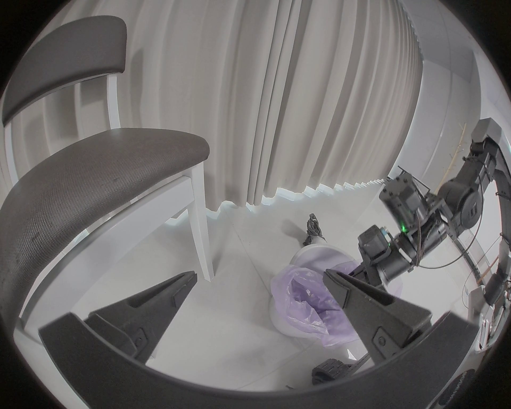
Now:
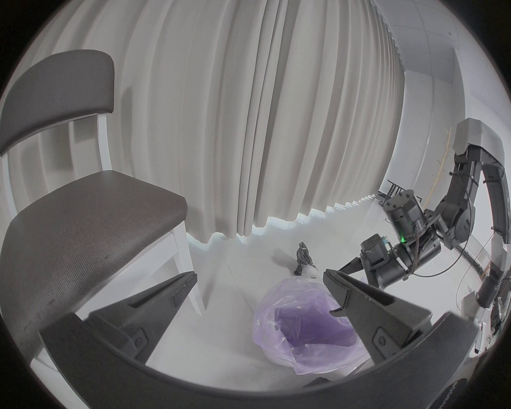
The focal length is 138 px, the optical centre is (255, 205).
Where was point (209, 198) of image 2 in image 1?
[220, 163]
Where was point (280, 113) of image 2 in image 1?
[297, 81]
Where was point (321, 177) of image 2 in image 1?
[333, 151]
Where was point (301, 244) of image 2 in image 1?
[311, 215]
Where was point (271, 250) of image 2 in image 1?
[280, 221]
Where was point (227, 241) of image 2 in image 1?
[237, 209]
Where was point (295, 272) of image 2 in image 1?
[304, 243]
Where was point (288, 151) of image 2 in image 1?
[303, 121]
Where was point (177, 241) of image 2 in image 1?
[194, 188]
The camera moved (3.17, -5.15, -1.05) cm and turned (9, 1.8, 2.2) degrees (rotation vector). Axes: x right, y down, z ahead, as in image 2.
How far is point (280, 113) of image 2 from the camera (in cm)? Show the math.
In image 1: (297, 81)
Lens distortion: too large to triangulate
Depth ≈ 55.5 cm
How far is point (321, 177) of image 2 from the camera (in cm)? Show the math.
In image 1: (333, 151)
Lens distortion: too large to triangulate
Depth ≈ 88.6 cm
